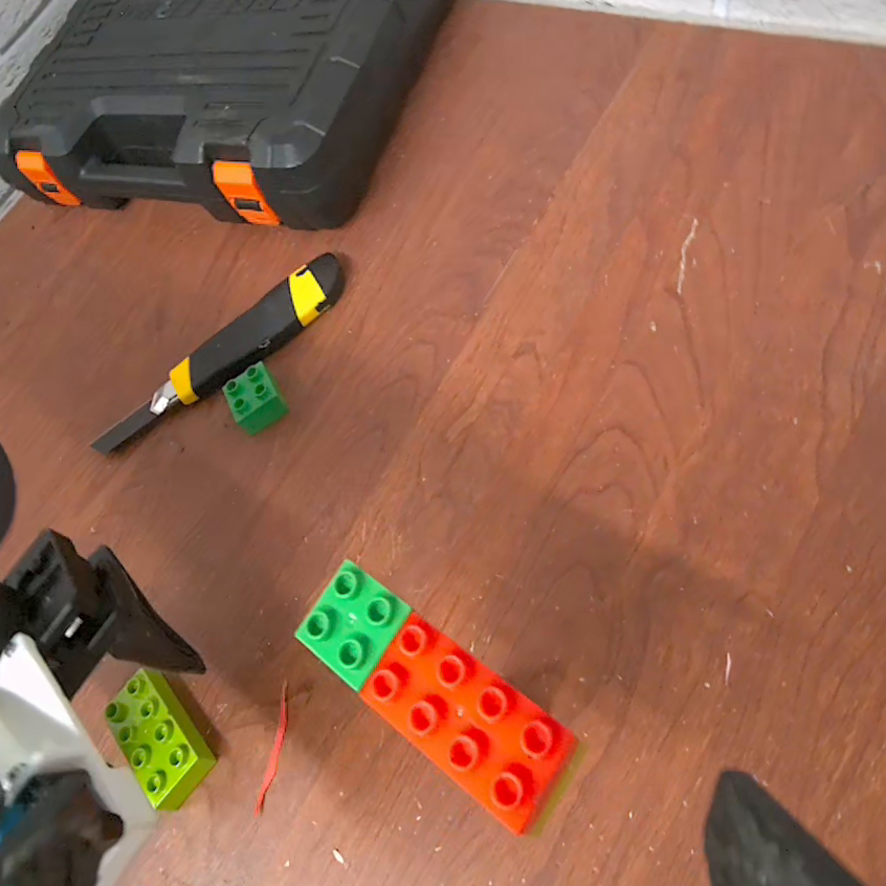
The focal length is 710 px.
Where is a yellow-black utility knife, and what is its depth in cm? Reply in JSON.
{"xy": [241, 344], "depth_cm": 48.2}
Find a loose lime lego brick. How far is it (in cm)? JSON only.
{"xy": [160, 736], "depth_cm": 37.2}
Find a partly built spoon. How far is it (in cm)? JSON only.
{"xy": [447, 711], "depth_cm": 22.1}
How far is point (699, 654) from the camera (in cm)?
32.6
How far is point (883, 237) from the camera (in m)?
0.388
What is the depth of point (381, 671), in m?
0.228
